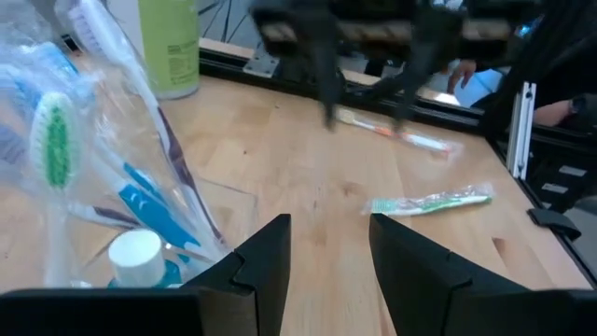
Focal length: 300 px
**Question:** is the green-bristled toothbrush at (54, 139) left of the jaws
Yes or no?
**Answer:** Yes.

